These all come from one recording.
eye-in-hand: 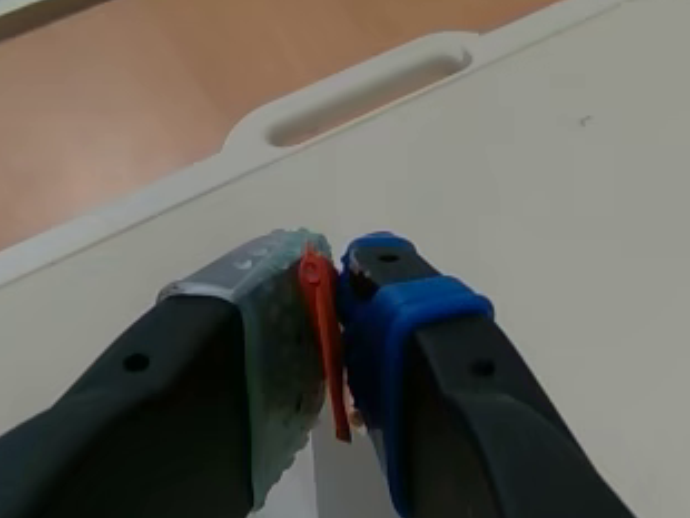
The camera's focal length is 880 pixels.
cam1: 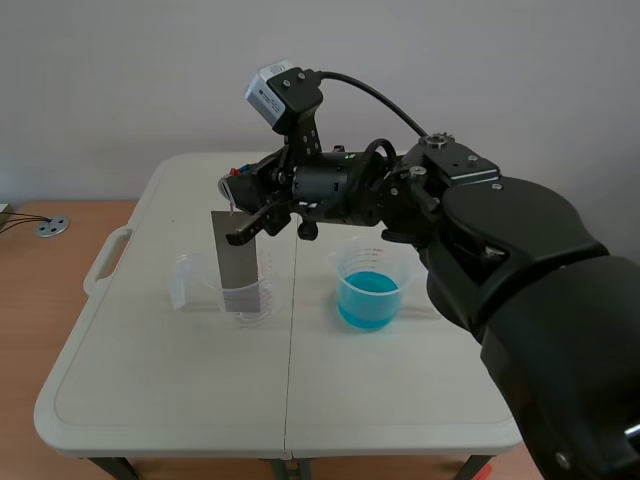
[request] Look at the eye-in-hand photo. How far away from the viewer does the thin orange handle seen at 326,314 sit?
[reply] Roughly 12.1 cm
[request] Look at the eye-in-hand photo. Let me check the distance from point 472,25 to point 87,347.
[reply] Roughly 51.2 cm
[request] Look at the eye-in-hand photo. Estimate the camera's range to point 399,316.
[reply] Roughly 10.1 cm
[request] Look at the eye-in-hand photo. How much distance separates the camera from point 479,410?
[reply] Roughly 8.2 cm
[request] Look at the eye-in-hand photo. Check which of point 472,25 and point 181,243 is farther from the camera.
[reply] Point 472,25
